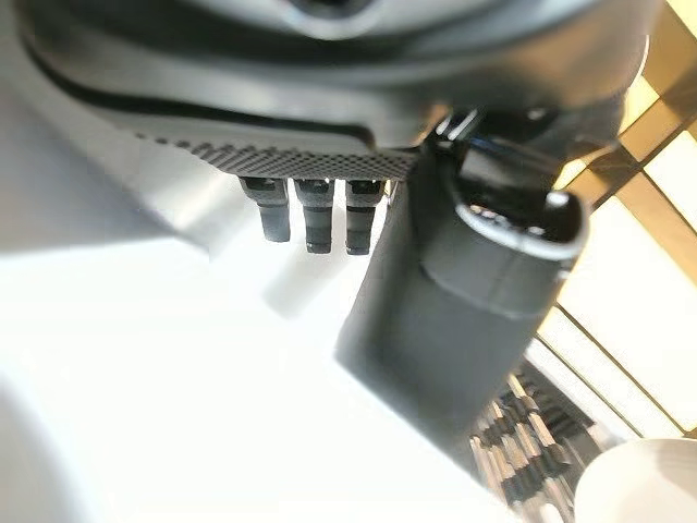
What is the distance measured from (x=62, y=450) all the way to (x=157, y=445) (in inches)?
1.43

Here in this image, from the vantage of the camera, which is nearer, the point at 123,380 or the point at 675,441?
the point at 123,380

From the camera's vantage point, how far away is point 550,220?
0.055 meters

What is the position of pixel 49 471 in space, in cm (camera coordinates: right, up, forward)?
(-9.1, -5.6, 9.3)

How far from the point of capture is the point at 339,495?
0.238ft

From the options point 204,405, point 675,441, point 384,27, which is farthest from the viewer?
point 675,441

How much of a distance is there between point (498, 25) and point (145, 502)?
10.8 centimetres

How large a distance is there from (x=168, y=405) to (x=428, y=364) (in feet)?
0.230

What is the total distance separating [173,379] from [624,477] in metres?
0.497

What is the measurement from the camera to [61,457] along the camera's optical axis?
0.297 ft

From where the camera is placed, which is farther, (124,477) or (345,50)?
(124,477)

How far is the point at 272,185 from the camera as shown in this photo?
125 mm

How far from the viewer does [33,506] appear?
9.9cm

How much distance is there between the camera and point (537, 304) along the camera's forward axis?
0.187 ft

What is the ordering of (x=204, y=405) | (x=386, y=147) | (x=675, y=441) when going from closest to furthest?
(x=386, y=147), (x=204, y=405), (x=675, y=441)

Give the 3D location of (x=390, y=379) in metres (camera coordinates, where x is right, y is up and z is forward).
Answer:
(0.005, -0.022, 0.071)

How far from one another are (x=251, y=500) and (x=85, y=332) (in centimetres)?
8.6

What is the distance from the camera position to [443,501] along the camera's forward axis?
0.077 meters

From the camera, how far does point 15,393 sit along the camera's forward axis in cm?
10.0

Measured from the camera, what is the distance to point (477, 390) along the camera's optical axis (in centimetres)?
6.9

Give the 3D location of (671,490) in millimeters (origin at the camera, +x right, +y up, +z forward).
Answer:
(331, -232, 351)

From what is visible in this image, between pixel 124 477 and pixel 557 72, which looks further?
pixel 124 477

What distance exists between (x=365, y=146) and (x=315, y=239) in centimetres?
12.1
